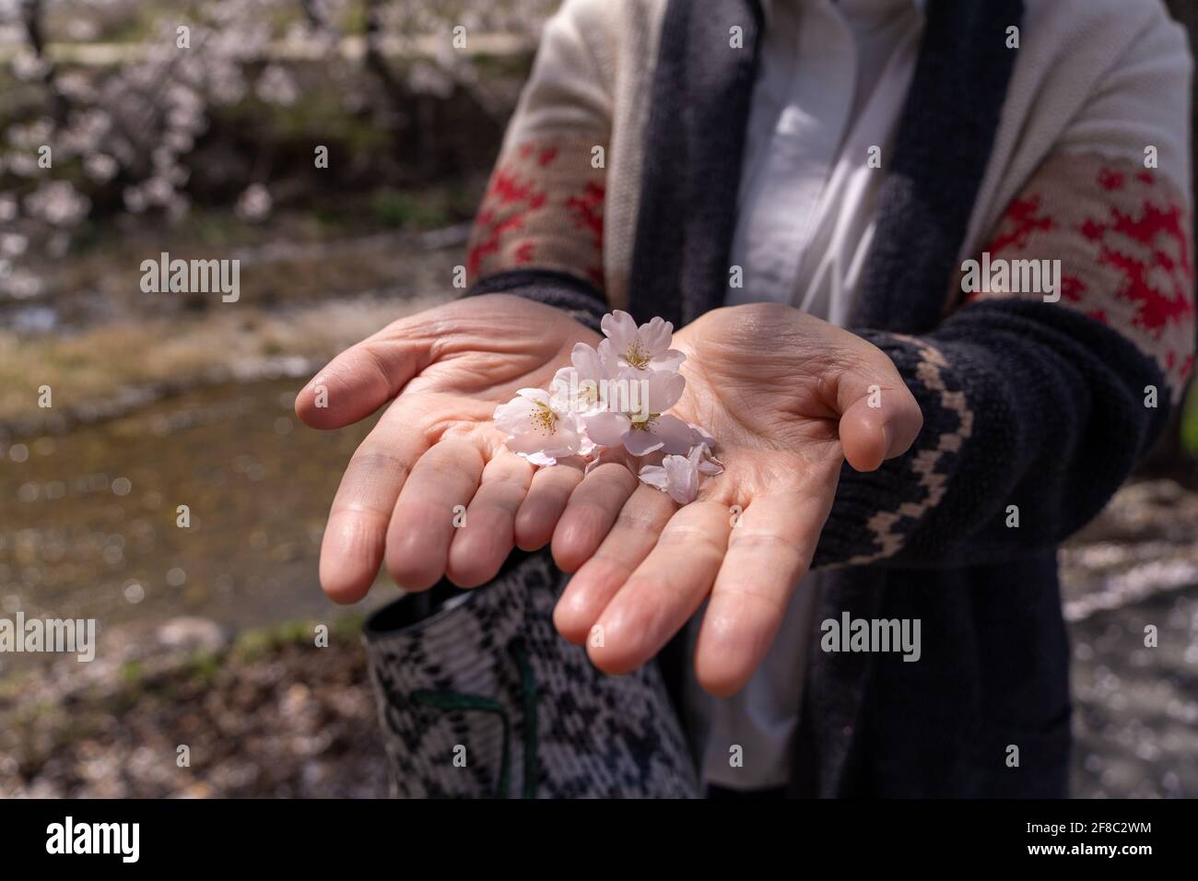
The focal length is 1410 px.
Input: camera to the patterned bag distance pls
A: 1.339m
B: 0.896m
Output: B
